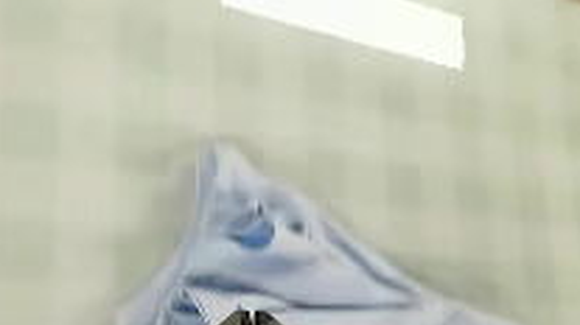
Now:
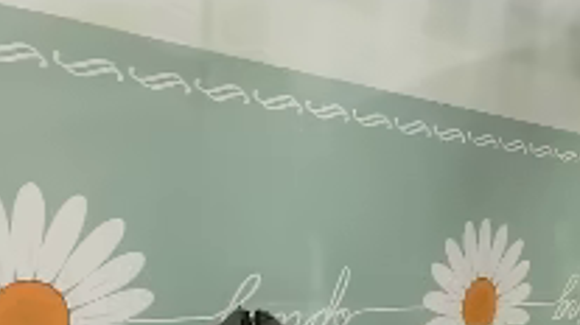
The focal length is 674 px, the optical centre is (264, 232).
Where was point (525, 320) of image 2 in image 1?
out of view
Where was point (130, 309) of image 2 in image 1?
out of view
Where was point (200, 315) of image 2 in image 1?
out of view
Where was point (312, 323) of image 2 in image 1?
out of view
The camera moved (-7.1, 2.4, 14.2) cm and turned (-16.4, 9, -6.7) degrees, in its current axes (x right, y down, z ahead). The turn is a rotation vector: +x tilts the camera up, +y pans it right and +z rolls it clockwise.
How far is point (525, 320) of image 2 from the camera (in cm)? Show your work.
Match in image 1: out of view, so can't triangulate
Depth ≈ 50.1 cm
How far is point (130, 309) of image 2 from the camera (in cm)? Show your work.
Match in image 1: out of view, so can't triangulate
Depth ≈ 31.4 cm
